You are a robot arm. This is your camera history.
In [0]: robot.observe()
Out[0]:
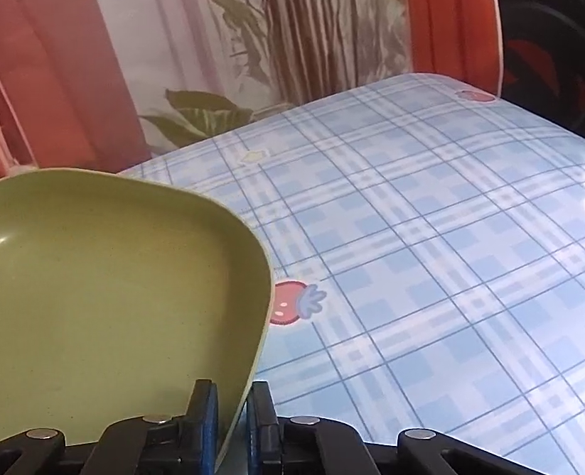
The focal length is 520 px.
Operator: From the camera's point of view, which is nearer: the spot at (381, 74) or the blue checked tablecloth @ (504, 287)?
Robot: The blue checked tablecloth @ (504, 287), I think.
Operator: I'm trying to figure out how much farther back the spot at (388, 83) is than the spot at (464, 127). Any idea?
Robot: 7.4 centimeters.
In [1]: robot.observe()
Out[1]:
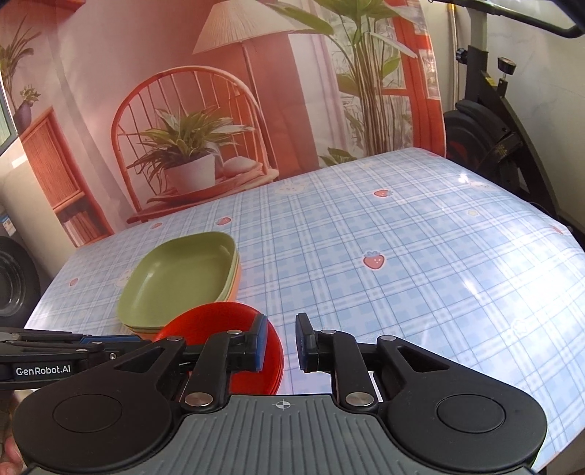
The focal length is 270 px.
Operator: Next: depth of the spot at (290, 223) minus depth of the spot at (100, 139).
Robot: Estimated -17.1 centimeters.
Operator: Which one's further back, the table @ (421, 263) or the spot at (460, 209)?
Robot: That's the spot at (460, 209).
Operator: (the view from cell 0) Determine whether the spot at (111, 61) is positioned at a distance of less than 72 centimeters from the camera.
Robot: yes
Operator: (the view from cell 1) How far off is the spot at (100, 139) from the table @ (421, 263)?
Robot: The distance is about 77.8 centimeters.
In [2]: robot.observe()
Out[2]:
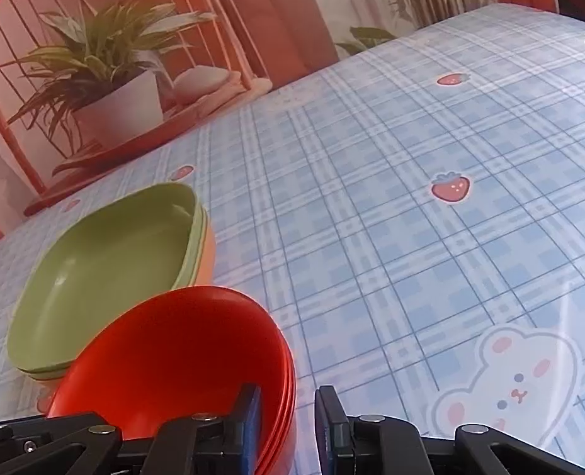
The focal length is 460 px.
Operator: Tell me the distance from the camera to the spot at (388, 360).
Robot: Looks like 20.7 centimeters.
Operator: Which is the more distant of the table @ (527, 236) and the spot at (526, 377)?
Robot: The table @ (527, 236), by depth.
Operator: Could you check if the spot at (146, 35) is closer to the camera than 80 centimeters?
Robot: yes
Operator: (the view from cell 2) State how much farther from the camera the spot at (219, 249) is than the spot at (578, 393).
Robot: Estimated 17.2 centimeters.
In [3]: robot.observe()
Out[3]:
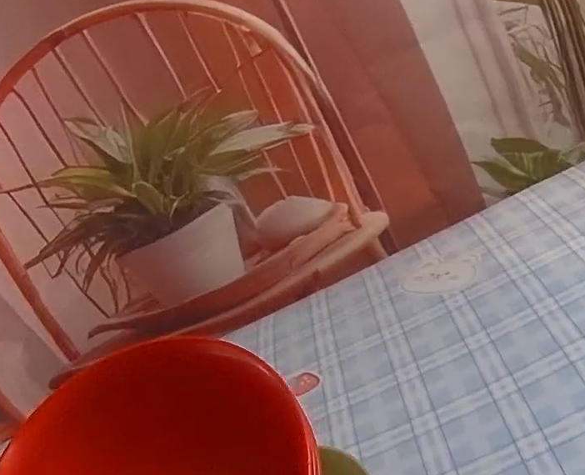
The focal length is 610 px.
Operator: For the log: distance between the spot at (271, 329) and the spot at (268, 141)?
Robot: Roughly 21.4 centimeters.
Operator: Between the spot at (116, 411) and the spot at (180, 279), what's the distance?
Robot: The distance is about 51.5 centimeters.
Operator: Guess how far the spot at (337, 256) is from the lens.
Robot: It's 71.4 centimeters away.
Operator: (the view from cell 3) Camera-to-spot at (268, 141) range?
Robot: About 65.4 centimeters from the camera.
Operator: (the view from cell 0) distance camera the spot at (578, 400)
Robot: Looks like 15.2 centimeters.
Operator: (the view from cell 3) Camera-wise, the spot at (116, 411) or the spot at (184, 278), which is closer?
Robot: I'd say the spot at (116, 411).
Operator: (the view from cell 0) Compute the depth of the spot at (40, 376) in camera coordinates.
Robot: The camera is 15.5 centimeters from the spot at (40, 376).
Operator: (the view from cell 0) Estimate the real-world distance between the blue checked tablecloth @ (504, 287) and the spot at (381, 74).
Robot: The distance is about 37.9 centimeters.
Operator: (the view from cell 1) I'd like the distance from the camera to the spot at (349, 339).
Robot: The camera is 9.2 centimeters from the spot at (349, 339).
